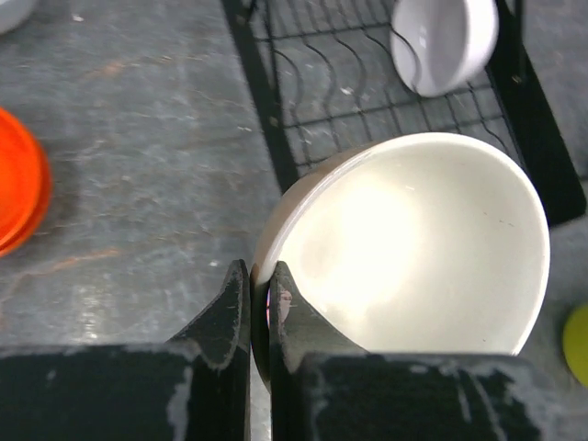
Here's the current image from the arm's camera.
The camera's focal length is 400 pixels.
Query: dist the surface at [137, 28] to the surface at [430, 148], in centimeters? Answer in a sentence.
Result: The direct distance between the surface at [137, 28] and the surface at [430, 148] works out to 33.2 centimeters.
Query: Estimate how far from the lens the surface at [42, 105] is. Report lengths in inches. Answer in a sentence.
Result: From the lens, the surface at [42, 105] is about 12.7 inches away.
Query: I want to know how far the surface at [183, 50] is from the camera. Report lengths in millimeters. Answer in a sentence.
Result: Along the camera's viewing axis, the surface at [183, 50] is 372 millimeters out.
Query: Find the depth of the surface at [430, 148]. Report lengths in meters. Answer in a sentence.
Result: The surface at [430, 148] sits 0.141 meters from the camera.
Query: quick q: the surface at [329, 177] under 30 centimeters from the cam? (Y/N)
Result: Y.
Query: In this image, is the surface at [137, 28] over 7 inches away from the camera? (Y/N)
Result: Y.
